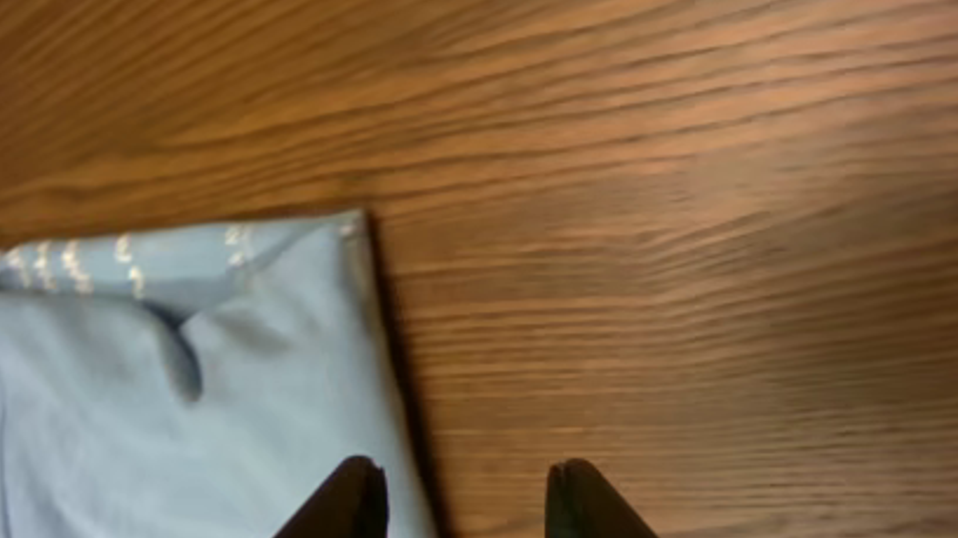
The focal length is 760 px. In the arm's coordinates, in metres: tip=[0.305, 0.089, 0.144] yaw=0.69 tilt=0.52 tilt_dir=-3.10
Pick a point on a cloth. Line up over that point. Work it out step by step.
Cloth: at (38, 424)
Where the gripper would land: (672, 279)
Offset right in the picture: about -0.274 m
Offset up in the picture: about -0.088 m
Picture right, in the arm's axes = (cos(yaw), sin(yaw)) = (cos(0.69), sin(0.69)) = (0.771, 0.637)
Picture up, in the arm's axes = (-sin(yaw), cos(yaw)) = (-0.637, 0.771)
Move = offset right * picture right + offset up * picture up = -0.274 * (0.771, 0.637) + (-0.088) * (-0.637, 0.771) = (-0.155, -0.242) m
Goal = tip + move = (0.305, 0.089) + (-0.155, -0.242) = (0.150, -0.153) m
Distance to move = sqrt((-0.155)^2 + (-0.242)^2) = 0.287 m
Lined up already (within 0.02 m)? 0.287 >= 0.02, so no
